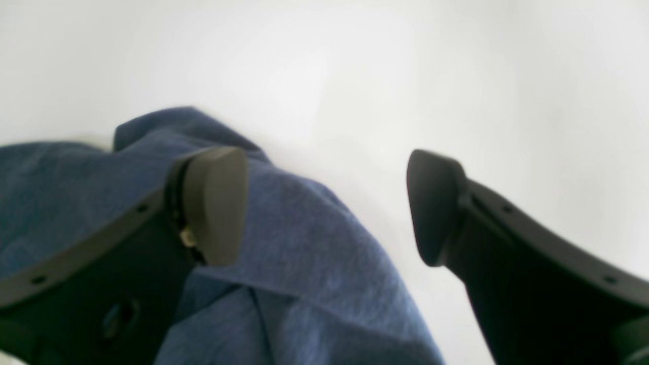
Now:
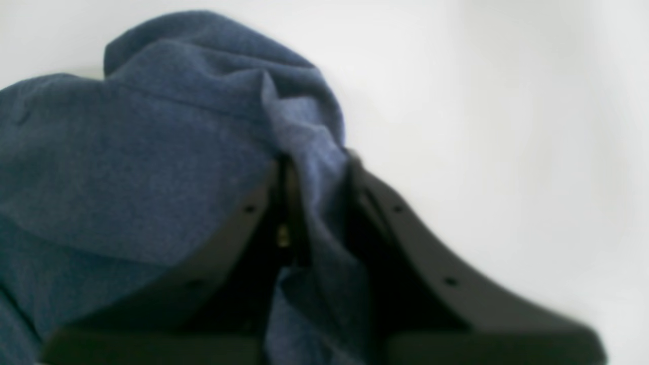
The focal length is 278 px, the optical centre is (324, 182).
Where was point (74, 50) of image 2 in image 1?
[80, 110]
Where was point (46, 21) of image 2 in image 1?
[53, 84]
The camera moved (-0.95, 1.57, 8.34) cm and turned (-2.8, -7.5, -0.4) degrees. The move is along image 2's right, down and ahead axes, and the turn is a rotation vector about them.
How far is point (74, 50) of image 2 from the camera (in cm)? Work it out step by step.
In image 1: (80, 110)
Lens distortion: small
Corrected for the turn = (80, 110) rotated by (2.8, 7.5, 0.4) degrees = (136, 102)
Parallax in x = 136 - 74 = 62 px
Pixels from centre = 136 - 324 = -188 px
Depth = (focal length × move right - pixels from centre × move ahead) / parallax = (278 × (-0.95) - (-188) × 8.34) / 62 = (-264.1 - (-1567.92)) / 62 = 1303.82 / 62 = 21.0 cm
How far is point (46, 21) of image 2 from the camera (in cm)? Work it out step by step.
In image 1: (53, 84)
Lens distortion: too large to triangulate
Estimated depth ≈ 21.9 cm
